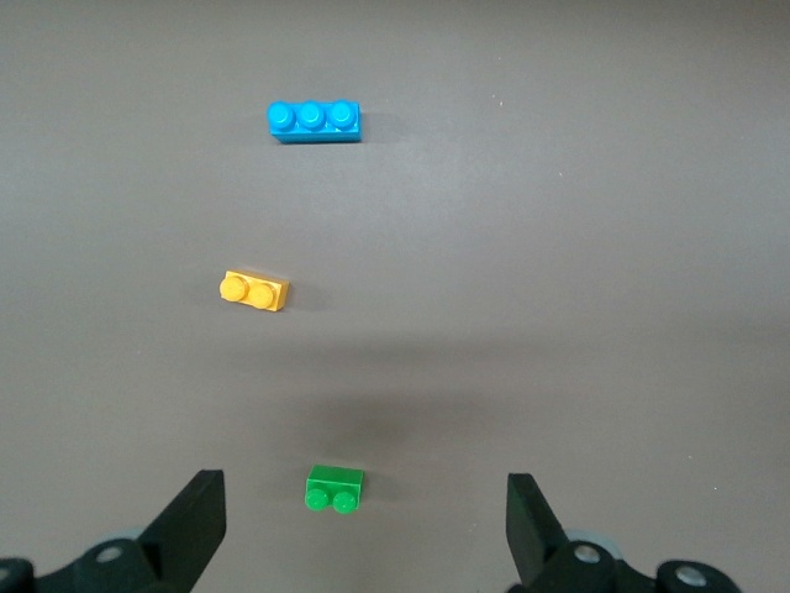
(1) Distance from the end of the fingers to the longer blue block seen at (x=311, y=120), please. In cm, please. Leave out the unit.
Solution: 41.5
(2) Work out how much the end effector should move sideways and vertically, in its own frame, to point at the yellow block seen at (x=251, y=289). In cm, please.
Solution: left: 14.9, up: 4.4
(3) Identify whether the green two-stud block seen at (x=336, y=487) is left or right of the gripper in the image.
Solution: left
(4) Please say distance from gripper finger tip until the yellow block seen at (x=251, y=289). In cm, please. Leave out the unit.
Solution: 38.7
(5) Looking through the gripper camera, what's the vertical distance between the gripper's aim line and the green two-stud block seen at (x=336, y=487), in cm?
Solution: down: 18.3
